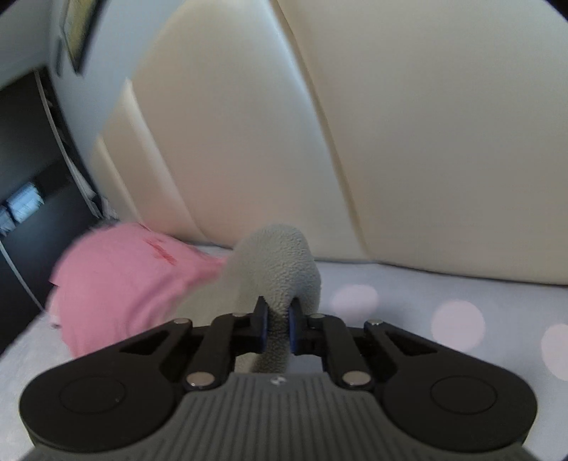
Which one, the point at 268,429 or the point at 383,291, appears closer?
the point at 268,429

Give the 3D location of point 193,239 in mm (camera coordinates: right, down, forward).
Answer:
(-250, 6, 742)

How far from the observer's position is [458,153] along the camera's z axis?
211 millimetres

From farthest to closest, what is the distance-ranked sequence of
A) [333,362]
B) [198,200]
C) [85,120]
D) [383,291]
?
[85,120]
[198,200]
[383,291]
[333,362]

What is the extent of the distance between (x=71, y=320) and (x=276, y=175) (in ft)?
1.702

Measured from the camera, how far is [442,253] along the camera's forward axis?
0.301 metres

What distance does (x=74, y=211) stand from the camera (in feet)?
5.672

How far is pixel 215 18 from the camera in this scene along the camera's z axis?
0.842 ft

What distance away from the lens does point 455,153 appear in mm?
213

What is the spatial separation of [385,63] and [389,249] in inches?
9.81

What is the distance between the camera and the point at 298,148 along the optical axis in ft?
1.108

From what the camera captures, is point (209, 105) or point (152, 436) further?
point (209, 105)

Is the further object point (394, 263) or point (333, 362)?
point (394, 263)

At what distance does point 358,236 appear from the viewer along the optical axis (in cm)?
37.8

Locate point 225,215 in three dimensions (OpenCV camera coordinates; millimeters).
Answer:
(-113, -48, 552)

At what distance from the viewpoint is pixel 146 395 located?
0.152 ft

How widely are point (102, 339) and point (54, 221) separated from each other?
197.5 centimetres

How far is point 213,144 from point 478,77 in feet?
1.337

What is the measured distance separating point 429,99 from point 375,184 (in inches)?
5.07

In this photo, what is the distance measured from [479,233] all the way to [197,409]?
0.325 m

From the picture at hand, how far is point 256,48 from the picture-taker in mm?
263

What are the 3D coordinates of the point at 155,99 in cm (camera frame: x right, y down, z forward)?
(-25.7, -28.5, 45.1)

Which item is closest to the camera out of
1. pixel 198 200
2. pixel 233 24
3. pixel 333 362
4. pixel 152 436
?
pixel 152 436
